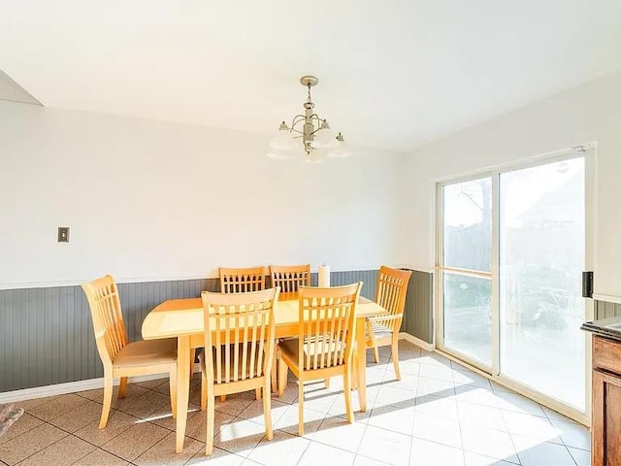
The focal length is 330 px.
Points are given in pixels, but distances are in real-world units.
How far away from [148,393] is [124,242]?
1.32 meters

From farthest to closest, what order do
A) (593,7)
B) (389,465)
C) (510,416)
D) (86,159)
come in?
(86,159)
(510,416)
(389,465)
(593,7)

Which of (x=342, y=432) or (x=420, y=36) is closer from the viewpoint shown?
(x=420, y=36)

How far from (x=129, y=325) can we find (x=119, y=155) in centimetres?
153

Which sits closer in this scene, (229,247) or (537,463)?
(537,463)

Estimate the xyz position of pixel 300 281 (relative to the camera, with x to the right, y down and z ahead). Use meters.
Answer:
(-0.11, 0.50, 3.44)

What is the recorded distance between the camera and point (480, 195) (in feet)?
10.6

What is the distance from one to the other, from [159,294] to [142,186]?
1.01m

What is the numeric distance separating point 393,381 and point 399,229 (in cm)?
184

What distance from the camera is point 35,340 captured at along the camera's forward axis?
2.68 meters

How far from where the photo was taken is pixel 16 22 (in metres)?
1.64

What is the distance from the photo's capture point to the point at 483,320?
3.22 metres

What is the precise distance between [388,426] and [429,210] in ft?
7.67

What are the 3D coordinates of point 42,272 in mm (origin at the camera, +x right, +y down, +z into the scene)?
(-2215, 324, 2719)

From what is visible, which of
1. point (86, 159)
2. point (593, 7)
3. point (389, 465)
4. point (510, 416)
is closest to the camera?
point (593, 7)

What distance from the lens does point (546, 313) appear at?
263cm

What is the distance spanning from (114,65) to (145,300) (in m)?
1.94

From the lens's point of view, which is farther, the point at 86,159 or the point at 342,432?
the point at 86,159

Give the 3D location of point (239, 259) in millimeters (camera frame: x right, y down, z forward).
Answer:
(-723, 271, 3340)

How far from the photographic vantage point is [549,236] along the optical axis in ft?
8.50

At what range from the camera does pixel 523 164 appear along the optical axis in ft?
9.04

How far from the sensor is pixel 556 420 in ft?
7.67

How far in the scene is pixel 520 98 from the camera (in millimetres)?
2533
